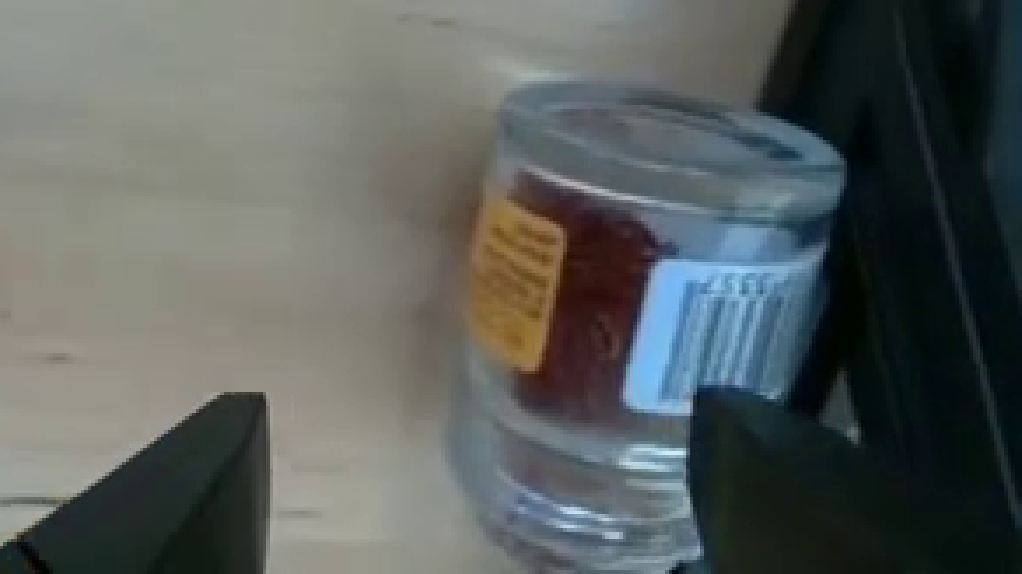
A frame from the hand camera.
At its longest, the orange label measures roughly 1.9 cm.
The distance separating the black frame rail at (1002, 162) and the orange label at (516, 285) is roughly 5.8 cm.
The orange label sits 13.9 cm from the camera.
